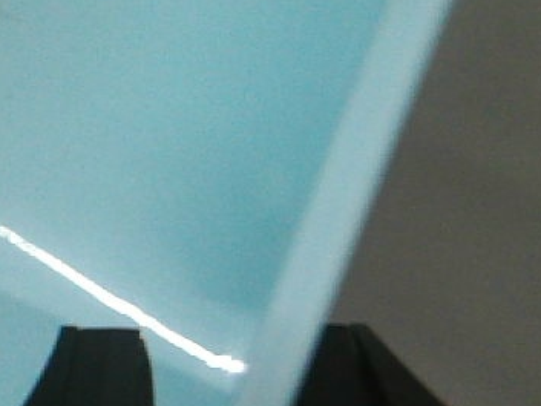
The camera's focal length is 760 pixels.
Prompt: Can you see whether the point at (354, 388) or the point at (368, 173) is farther from the camera?
A: the point at (354, 388)
B: the point at (368, 173)
Response: B

Prompt: Quick check: how far is the point at (354, 388) from the point at (66, 77)?
A: 9.9 cm
B: 6.5 cm
C: 15.1 cm
D: 4.3 cm
Response: C

Prompt: Tell me the distance from the camera to the point at (66, 77).
A: 35.7 cm
B: 95.5 cm
C: 58.4 cm
D: 21.8 cm
Response: D

